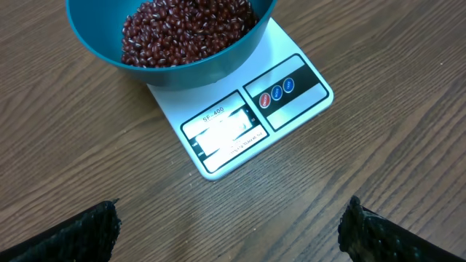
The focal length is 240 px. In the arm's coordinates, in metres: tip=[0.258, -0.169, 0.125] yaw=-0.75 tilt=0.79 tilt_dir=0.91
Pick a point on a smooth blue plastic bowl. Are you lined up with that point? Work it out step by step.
Smooth blue plastic bowl: pixel (218, 65)
Spot straight below the gripper: (244, 214)
Gap right in the image: about -0.014 m
Gap up in the image: about 0.097 m
Image right, in the arm's axes = (cos(yaw), sin(yaw)) = (cos(-0.75), sin(-0.75)) = (0.732, -0.682)
Image up, in the arm's axes = (-sin(yaw), cos(yaw)) = (0.682, 0.732)
Move = gap right * image right + gap up * image up = -0.014 * (0.732, -0.682) + 0.097 * (0.682, 0.732) = (0.056, 0.081) m
New position = tip + move = (0.258, -0.169) + (0.056, 0.081) = (0.314, -0.088) m
Length of the move = sqrt(0.056^2 + 0.081^2) = 0.098 m
Lined up (within 0.02 m)? 0.098 >= 0.02, so no
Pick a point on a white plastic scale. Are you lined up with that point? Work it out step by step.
White plastic scale: pixel (287, 50)
Spot straight below the gripper: (244, 214)
Gap right in the image: about 0.046 m
Gap up in the image: about 0.160 m
Image right, in the arm's axes = (cos(yaw), sin(yaw)) = (cos(-0.75), sin(-0.75)) = (0.732, -0.682)
Image up, in the arm's axes = (-sin(yaw), cos(yaw)) = (0.682, 0.732)
Move = gap right * image right + gap up * image up = 0.046 * (0.732, -0.682) + 0.160 * (0.682, 0.732) = (0.143, 0.086) m
New position = tip + move = (0.258, -0.169) + (0.143, 0.086) = (0.401, -0.083) m
Length of the move = sqrt(0.143^2 + 0.086^2) = 0.167 m
Lined up (within 0.02 m)? 0.167 >= 0.02, so no
